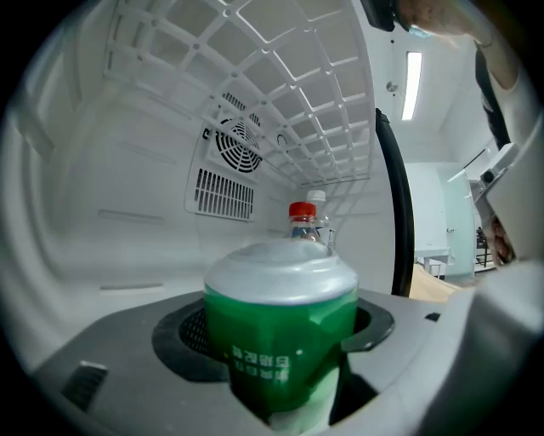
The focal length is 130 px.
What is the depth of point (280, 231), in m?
0.251
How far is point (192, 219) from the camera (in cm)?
11.6
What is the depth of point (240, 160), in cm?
15.6
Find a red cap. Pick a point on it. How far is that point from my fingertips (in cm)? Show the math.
Where the fingertips would meet: at (282, 278), depth ≈ 11.0 cm
Red cap: at (301, 208), depth ≈ 12.5 cm
Forward = object depth - fingertip depth = 12.5 - 11.0 = 1.5 cm
Right of the fingertips ≈ 2.0 cm
Down from the fingertips ≈ -6.4 cm
Straight-line distance = √(forward² + right² + down²) = √(1.5² + 2.0² + (-6.4)²) = 6.9 cm
